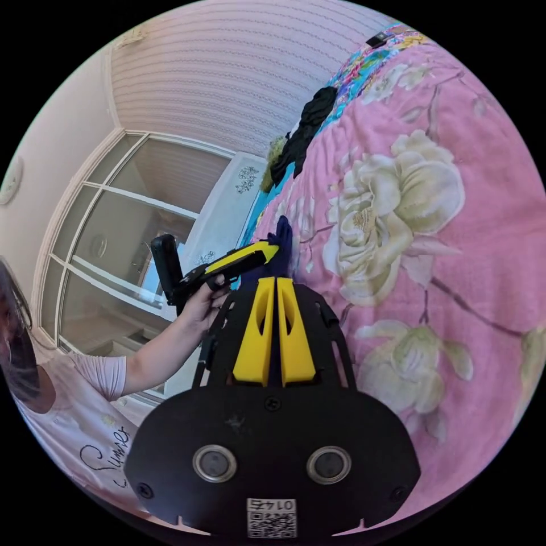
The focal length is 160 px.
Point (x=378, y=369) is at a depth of 3 in.
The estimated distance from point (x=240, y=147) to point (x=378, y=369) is 95 in.
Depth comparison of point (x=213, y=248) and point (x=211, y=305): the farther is point (x=213, y=248).
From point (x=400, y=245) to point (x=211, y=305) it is 10 in.
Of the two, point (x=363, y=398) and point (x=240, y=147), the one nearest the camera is point (x=363, y=398).
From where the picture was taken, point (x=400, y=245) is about 4 in away.
